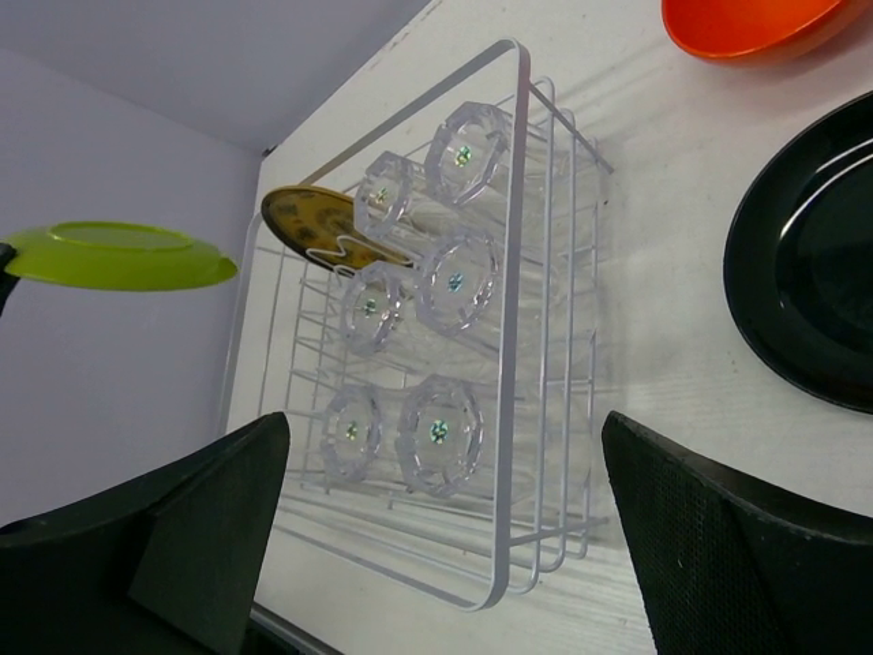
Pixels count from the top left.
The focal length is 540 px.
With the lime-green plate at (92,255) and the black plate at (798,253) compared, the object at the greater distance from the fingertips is the lime-green plate.
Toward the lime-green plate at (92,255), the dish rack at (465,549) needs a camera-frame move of 22.4 cm left, 20.7 cm up and 8.7 cm back.
